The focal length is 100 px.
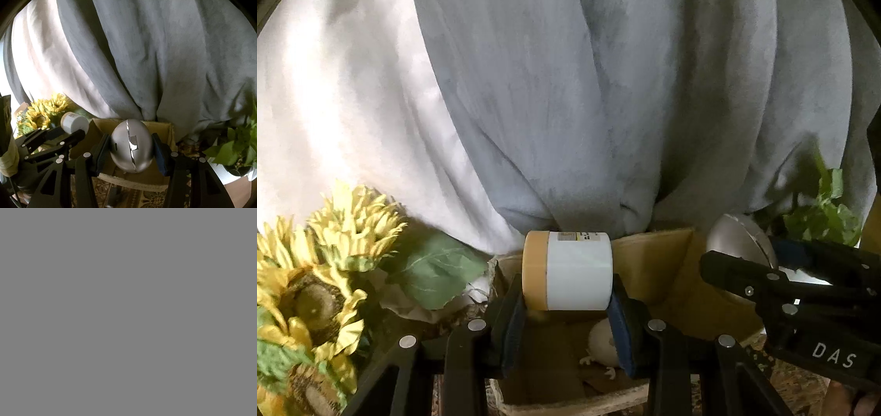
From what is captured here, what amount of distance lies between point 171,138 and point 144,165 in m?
0.134

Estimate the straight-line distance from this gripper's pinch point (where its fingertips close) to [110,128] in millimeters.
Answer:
172

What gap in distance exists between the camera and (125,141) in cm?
9.5

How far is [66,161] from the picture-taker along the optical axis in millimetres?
64

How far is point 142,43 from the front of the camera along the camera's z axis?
0.510 feet

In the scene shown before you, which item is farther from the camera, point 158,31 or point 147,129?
point 158,31

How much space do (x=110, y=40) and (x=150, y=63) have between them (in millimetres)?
92

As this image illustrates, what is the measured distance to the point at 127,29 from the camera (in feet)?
0.432

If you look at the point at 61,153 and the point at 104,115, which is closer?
the point at 61,153

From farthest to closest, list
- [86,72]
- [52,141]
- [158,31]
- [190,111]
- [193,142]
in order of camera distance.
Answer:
[193,142]
[52,141]
[86,72]
[190,111]
[158,31]

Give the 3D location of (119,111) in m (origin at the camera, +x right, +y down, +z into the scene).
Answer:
(-0.030, 0.005, 0.269)

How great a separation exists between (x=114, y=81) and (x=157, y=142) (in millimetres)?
150

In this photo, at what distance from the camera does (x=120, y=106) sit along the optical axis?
248 millimetres

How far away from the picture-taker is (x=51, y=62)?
20.3 cm

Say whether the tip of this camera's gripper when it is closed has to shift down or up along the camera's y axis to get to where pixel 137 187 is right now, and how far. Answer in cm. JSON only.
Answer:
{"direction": "down", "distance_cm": 12.2}

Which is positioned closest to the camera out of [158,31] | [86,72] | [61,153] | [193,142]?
[61,153]

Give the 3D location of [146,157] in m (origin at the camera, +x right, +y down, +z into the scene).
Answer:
(0.016, 0.048, 0.090)

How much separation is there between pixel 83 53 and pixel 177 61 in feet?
0.571

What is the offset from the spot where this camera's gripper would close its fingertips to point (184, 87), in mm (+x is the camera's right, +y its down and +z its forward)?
(87, -72, 11)

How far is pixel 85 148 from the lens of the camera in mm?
245

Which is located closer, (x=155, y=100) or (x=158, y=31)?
(x=158, y=31)

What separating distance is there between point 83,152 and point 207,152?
290 millimetres

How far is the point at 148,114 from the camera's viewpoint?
26.7 centimetres

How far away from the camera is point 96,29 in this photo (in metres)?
0.138

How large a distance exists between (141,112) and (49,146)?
322 millimetres

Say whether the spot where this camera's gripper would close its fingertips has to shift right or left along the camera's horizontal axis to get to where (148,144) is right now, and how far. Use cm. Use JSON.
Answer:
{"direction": "right", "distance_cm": 1.8}

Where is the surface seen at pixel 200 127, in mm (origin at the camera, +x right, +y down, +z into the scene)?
(243, 61, 272)
